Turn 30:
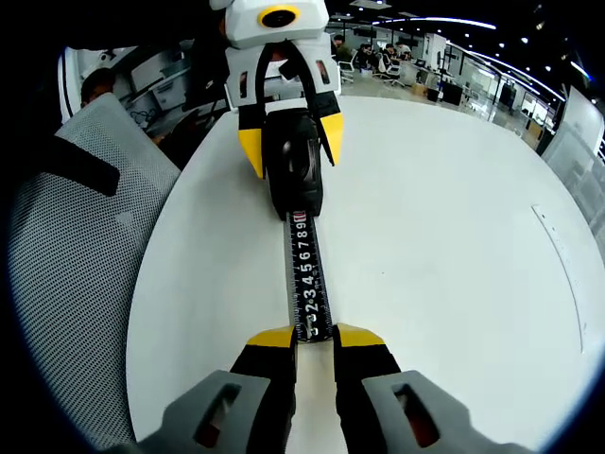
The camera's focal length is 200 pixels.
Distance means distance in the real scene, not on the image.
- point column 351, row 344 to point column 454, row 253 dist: 0.140 metres.
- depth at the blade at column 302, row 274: 0.138 metres.
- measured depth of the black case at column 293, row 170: 0.146 metres.
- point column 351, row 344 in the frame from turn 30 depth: 0.082 metres.
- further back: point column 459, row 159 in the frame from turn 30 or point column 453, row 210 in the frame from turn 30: Point column 459, row 159 in the frame from turn 30.
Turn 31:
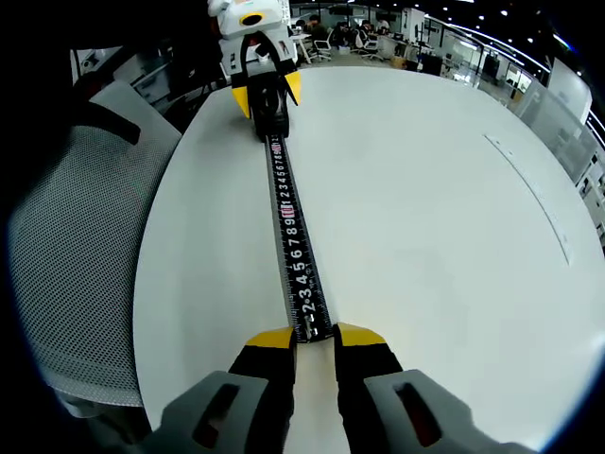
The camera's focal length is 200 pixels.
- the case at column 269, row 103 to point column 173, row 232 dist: 0.184 metres.
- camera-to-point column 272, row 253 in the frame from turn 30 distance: 0.164 metres.
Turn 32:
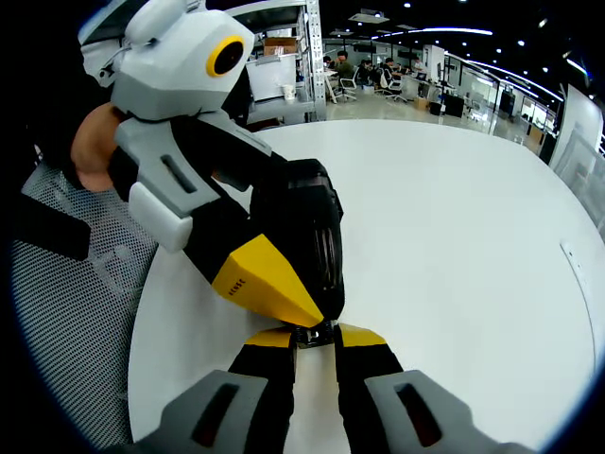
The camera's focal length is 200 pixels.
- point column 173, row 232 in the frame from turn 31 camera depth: 0.180 metres.
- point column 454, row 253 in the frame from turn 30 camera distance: 0.152 metres.
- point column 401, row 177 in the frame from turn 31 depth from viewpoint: 0.194 metres.
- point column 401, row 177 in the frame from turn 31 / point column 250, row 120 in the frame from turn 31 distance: 0.252 metres.
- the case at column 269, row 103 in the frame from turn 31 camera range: 0.202 metres.
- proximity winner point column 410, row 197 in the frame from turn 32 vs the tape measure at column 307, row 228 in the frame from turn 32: The tape measure at column 307, row 228 in the frame from turn 32.
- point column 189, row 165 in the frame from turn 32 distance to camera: 0.076 metres.
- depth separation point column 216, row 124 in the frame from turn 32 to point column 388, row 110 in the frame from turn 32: 2.837 metres.
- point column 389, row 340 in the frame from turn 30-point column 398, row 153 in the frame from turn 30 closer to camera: Point column 389, row 340 in the frame from turn 30.
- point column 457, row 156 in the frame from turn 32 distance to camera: 0.284 metres.
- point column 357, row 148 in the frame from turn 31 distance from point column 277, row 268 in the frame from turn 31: 0.167 metres.
